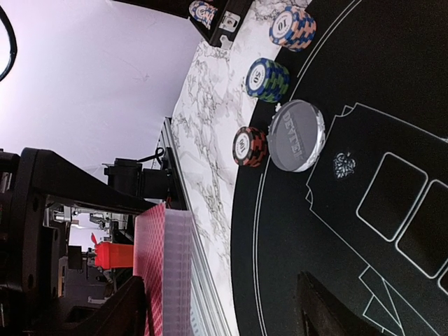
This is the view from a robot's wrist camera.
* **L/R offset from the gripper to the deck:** 0.022 metres to the left
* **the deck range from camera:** 0.088 metres
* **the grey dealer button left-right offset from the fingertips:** 0.063 metres to the right
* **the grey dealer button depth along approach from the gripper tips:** 0.116 metres
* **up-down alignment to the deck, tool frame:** 0.011 metres up
